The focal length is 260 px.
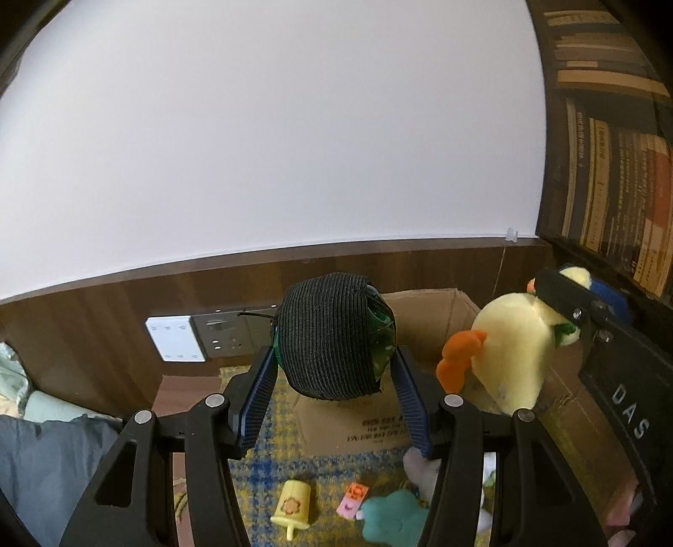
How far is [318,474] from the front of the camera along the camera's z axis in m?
0.255

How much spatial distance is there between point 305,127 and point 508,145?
33.3 centimetres

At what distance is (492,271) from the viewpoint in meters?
0.372

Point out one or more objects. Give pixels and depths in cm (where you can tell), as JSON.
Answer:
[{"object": "duck", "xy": [508, 349]}, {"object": "open cardboard box", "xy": [437, 302], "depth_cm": 34.3}, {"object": "bookshelf", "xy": [609, 168]}, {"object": "round ball", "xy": [329, 337], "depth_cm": 9.7}, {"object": "yellow popsicle toy", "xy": [291, 506], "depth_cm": 19.5}, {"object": "wall socket panel", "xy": [202, 337], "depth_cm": 35.8}]

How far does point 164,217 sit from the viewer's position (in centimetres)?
30.9

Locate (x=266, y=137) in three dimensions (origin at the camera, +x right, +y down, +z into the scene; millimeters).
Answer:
(-85, -187, 284)

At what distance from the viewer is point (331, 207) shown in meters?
0.341

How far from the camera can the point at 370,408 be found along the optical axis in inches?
8.67

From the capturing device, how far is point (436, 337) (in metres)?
0.375

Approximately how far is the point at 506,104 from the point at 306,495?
0.618 metres

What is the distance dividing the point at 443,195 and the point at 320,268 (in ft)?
0.706

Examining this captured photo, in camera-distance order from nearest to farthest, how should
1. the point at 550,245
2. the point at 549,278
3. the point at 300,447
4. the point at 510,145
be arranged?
the point at 549,278
the point at 300,447
the point at 510,145
the point at 550,245

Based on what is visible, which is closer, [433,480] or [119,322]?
[433,480]

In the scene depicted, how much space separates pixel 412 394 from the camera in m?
0.084

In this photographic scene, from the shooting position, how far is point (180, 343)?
13.86 inches

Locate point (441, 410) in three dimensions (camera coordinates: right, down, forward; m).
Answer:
(0.034, 0.040, 0.071)

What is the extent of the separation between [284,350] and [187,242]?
315 millimetres

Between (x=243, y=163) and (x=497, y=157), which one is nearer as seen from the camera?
(x=243, y=163)
